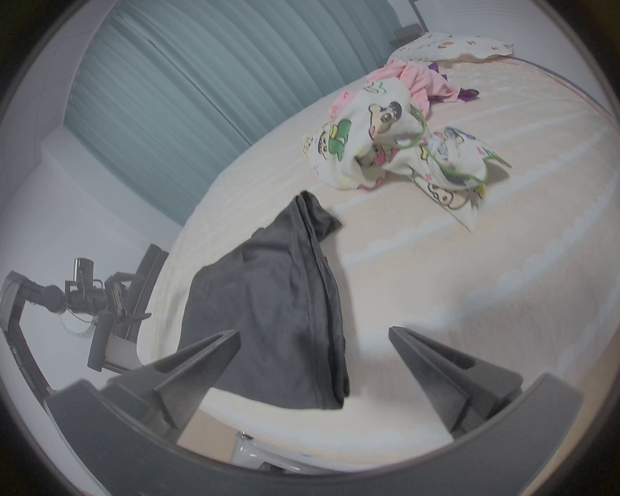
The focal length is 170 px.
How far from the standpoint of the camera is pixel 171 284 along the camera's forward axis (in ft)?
1.56

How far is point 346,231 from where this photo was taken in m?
0.18

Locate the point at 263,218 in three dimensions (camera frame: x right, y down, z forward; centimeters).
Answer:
(-8.8, -5.7, 31.3)

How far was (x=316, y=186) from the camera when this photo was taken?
0.27 m

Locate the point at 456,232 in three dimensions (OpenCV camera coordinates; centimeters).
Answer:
(12.5, -1.4, 11.4)

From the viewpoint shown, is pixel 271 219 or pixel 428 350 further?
pixel 271 219

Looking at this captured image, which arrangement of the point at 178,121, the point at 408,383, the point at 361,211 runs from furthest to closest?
the point at 178,121, the point at 361,211, the point at 408,383

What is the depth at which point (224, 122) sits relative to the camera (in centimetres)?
116.7

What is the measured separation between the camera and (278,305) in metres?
0.16

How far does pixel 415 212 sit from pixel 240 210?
396 mm

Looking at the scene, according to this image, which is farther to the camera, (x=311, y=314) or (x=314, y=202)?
(x=314, y=202)

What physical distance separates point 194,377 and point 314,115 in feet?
2.83

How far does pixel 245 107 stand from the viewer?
43.18 inches

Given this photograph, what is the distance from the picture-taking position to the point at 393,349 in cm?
10.0

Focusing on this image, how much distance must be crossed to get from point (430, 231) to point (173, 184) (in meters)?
2.34

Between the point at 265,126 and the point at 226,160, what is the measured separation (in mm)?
523

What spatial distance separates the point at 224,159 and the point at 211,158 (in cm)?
13.4

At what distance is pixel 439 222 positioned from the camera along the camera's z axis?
12.8 cm

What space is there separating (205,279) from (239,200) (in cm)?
28.2

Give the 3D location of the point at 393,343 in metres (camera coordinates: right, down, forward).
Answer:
(0.050, 0.056, 0.085)

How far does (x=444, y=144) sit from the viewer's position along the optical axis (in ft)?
0.37

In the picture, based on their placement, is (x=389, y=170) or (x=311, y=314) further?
(x=389, y=170)

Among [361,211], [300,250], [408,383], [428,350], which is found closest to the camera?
[428,350]
